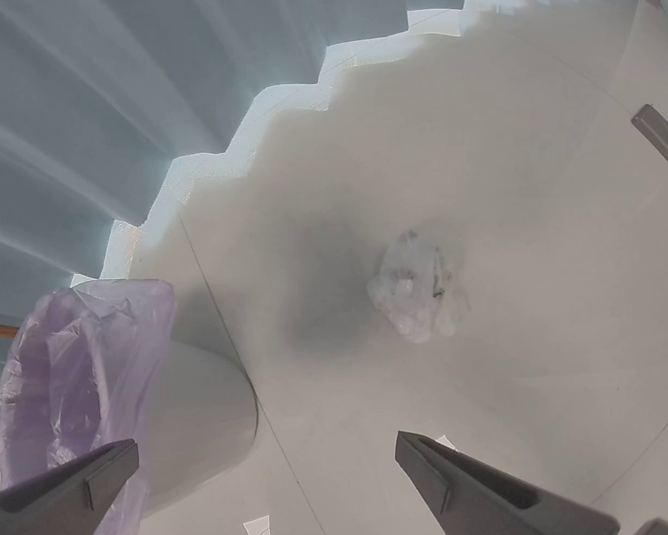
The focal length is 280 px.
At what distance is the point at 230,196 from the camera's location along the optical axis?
0.472 metres

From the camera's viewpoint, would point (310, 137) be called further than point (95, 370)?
Yes

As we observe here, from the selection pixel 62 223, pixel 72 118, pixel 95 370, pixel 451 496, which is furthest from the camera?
pixel 62 223

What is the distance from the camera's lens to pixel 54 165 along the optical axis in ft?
0.921

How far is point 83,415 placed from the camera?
0.106 metres

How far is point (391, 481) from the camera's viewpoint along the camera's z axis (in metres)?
0.259

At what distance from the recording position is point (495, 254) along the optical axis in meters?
0.330

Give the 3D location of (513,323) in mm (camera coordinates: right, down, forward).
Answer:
(205, 56, 295)

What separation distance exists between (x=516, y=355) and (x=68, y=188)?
740 millimetres

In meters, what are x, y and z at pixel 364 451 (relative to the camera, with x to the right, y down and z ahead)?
(0.043, 0.203, 0.279)

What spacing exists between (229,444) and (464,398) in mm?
261

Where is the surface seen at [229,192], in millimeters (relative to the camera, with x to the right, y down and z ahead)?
(-182, -139, 476)

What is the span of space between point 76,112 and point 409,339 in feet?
1.874

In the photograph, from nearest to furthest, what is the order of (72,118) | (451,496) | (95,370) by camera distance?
1. (451,496)
2. (95,370)
3. (72,118)

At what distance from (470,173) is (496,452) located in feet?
1.122

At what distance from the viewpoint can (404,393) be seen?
0.296 metres

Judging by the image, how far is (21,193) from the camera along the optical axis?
0.288 meters

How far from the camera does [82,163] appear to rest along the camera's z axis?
1.053ft

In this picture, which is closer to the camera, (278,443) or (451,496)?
(451,496)

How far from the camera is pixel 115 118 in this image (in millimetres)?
360

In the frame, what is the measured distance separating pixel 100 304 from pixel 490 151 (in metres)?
0.492

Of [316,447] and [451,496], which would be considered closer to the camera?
[451,496]

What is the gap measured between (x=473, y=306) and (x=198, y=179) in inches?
20.47
